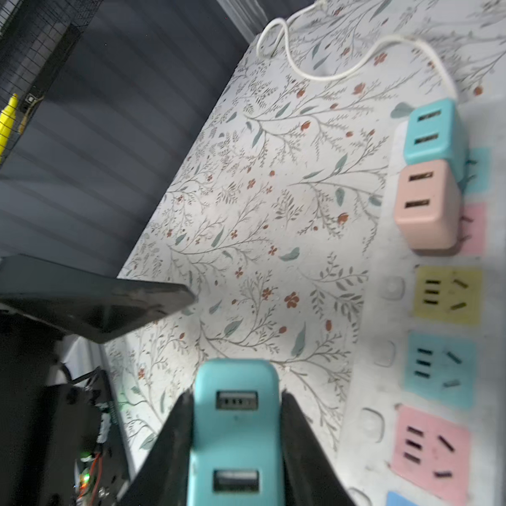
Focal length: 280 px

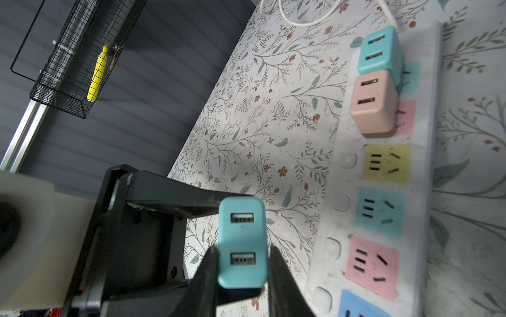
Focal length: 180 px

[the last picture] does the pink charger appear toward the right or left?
right
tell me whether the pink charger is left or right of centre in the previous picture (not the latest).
right
